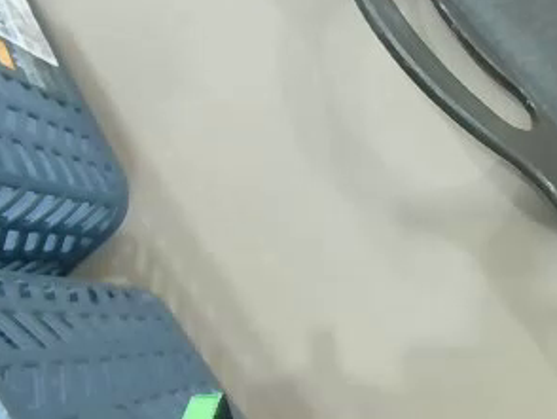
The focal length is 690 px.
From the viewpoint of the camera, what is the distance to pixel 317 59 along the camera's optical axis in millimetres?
264

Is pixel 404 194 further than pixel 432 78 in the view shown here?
Yes

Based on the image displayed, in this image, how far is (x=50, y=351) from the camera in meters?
0.184

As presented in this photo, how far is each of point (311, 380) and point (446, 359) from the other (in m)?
0.051

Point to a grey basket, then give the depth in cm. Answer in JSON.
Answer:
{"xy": [16, 143], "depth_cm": 21.9}

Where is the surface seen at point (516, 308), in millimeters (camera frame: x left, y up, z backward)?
(-83, -35, -231)

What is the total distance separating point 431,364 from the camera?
0.787 feet

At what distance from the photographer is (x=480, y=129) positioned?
20.5 centimetres

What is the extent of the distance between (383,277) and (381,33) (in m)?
0.089

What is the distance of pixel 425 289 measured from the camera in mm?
243

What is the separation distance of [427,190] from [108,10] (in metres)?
0.166

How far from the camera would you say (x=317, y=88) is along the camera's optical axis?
0.862 ft

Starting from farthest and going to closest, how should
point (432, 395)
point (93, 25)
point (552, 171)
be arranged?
point (93, 25) → point (432, 395) → point (552, 171)

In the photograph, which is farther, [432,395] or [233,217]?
[233,217]

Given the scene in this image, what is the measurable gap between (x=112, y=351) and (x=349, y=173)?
10.8 centimetres

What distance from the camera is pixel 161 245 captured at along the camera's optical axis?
11.05 inches

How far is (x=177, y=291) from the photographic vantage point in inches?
10.90

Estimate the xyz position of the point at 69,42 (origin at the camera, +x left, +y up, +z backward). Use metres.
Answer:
(0.099, 0.077, -0.307)
